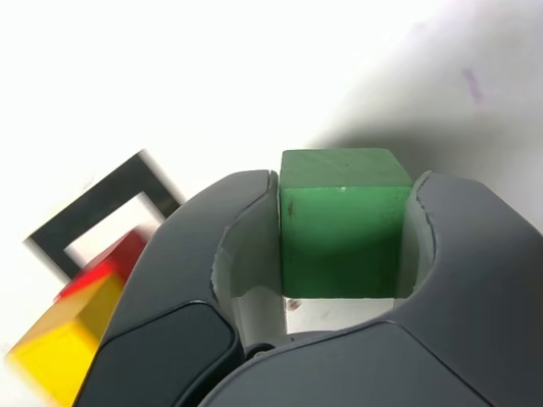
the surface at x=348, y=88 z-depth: 20.4 cm
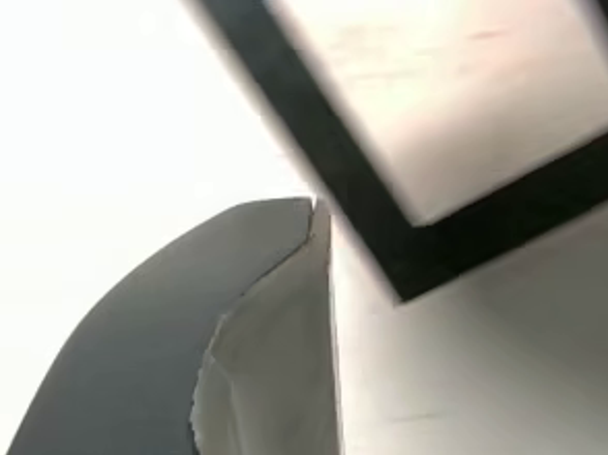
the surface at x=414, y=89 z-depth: 20.2 cm
